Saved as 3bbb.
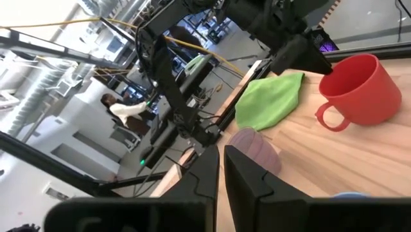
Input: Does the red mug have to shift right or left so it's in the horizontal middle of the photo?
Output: left
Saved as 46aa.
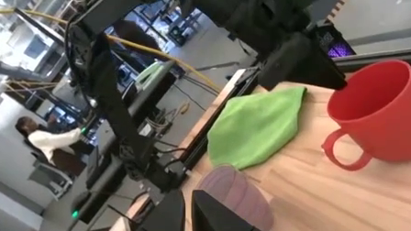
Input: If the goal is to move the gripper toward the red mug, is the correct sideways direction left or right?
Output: right
